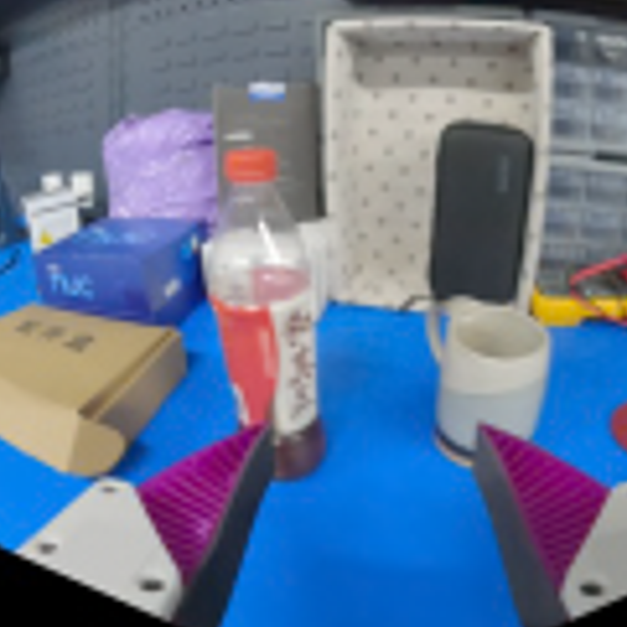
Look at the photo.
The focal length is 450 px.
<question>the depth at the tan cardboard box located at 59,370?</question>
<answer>0.344 meters</answer>
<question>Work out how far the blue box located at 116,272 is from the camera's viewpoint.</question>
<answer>0.473 meters</answer>
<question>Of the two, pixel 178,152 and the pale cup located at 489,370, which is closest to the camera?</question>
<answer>the pale cup located at 489,370</answer>
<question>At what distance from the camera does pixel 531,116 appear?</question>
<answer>0.445 meters</answer>
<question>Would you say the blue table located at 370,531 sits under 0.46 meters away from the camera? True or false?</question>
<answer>true</answer>
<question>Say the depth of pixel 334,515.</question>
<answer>0.291 meters</answer>
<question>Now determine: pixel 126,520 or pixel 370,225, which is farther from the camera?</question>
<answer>pixel 370,225</answer>
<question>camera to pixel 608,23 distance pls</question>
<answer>0.370 meters</answer>
